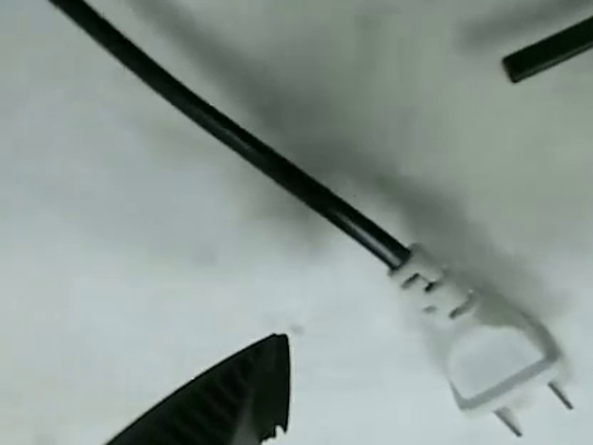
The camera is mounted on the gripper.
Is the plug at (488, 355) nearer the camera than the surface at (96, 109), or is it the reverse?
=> Comparing the plug at (488, 355) with the surface at (96, 109), the nearer to the camera is the surface at (96, 109).
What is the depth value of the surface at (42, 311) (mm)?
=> Looking through the camera, the surface at (42, 311) is about 148 mm away.
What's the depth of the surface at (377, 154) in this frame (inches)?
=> The depth of the surface at (377, 154) is 5.1 in.
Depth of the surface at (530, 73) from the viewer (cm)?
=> The surface at (530, 73) is at a depth of 11.4 cm.
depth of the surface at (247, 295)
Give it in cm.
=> The surface at (247, 295) appears at a camera distance of 14.5 cm.
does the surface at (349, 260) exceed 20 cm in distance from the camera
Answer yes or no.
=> no
